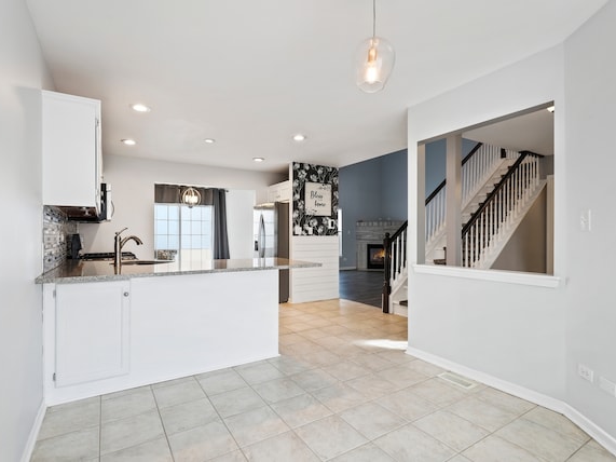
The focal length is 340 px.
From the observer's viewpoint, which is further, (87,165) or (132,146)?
(132,146)

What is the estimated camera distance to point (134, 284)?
2.61 m

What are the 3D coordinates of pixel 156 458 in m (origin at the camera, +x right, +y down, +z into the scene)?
(-0.82, 1.22, 1.78)

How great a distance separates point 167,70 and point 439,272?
2915mm

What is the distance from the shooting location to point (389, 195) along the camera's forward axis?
40.4 ft

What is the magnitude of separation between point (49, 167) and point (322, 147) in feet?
11.5

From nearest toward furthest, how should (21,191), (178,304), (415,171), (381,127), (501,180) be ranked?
1. (21,191)
2. (178,304)
3. (415,171)
4. (381,127)
5. (501,180)

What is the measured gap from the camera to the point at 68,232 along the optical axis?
13.8 ft

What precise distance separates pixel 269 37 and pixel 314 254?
436cm

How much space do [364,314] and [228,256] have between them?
279 cm

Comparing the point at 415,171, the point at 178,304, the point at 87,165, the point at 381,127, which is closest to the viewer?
the point at 87,165

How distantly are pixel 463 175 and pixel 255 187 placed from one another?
389 cm

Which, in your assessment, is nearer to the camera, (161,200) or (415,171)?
(415,171)

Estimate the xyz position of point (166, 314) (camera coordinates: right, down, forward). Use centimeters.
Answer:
(-118, 69, 275)

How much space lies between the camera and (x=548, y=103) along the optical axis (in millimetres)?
2476

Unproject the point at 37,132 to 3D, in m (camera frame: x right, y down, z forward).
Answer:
(-1.73, -0.63, 2.08)

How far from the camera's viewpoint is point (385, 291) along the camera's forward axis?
5.33m

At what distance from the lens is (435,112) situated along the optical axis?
322cm

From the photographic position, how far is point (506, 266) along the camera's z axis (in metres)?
5.07

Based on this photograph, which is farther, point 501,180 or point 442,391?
point 501,180

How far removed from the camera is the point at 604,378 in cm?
202

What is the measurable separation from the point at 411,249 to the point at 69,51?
334 cm

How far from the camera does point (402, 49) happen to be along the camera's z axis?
2.37m
